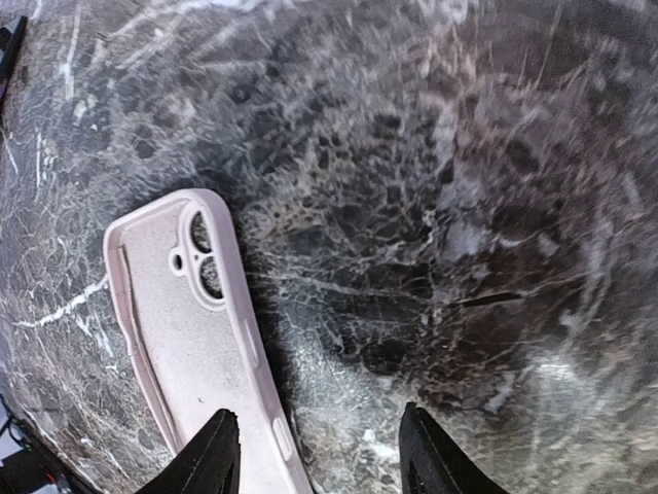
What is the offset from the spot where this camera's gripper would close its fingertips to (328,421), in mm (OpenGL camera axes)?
(3, -12, -26)

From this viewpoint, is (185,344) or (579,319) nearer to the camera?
(579,319)

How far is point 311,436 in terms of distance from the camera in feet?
0.408

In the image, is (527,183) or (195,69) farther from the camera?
(195,69)

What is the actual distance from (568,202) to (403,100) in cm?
5.4

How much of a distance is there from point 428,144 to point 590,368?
84 mm

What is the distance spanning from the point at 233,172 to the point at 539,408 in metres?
0.129

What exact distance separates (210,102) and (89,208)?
10.0cm

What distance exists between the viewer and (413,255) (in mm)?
99

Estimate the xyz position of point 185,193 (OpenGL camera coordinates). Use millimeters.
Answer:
(-47, 19, -117)

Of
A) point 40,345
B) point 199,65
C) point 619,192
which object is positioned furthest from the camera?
point 40,345

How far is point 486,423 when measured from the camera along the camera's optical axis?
96mm

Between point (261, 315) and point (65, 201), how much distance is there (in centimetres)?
15.2

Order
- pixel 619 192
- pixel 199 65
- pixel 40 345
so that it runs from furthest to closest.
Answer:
1. pixel 40 345
2. pixel 199 65
3. pixel 619 192

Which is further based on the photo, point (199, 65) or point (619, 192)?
point (199, 65)

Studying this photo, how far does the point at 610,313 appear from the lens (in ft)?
0.250

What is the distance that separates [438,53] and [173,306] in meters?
0.135

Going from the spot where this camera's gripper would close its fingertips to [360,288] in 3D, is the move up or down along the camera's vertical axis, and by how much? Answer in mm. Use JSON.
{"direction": "up", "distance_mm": 39}

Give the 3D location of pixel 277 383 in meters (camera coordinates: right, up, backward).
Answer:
(-0.016, -0.051, -0.127)

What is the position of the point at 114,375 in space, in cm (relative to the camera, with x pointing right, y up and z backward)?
(-12.4, -7.7, -17.9)

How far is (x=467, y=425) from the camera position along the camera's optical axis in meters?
0.099

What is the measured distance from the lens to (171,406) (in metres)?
0.153

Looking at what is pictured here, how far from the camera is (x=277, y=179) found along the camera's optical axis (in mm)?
113

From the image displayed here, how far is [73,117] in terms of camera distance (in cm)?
16.1

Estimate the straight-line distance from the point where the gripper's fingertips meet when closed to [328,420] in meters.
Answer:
0.029

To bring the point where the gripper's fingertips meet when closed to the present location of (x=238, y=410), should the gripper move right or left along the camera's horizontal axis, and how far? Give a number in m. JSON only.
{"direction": "left", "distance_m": 0.034}

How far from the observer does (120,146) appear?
0.144m
